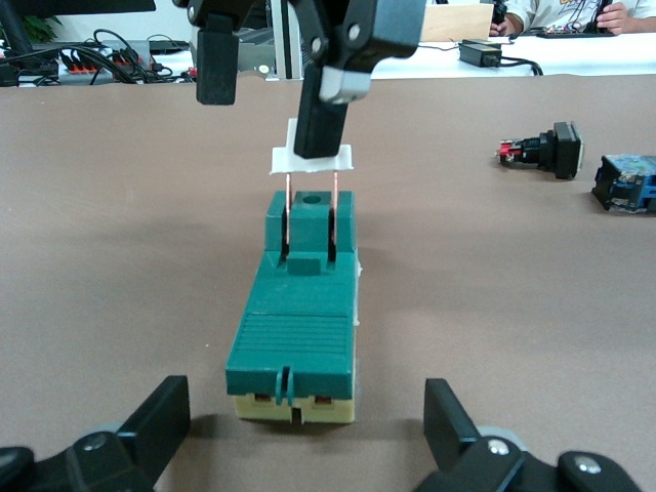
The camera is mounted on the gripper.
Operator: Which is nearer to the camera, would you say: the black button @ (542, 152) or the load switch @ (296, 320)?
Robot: the load switch
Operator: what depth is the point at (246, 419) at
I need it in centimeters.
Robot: 14.9 cm
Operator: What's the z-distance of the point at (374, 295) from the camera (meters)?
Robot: 0.208 m
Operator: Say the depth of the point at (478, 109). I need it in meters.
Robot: 0.505 m
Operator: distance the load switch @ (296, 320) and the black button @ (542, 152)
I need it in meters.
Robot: 0.282 m
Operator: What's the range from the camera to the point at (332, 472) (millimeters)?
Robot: 132 mm
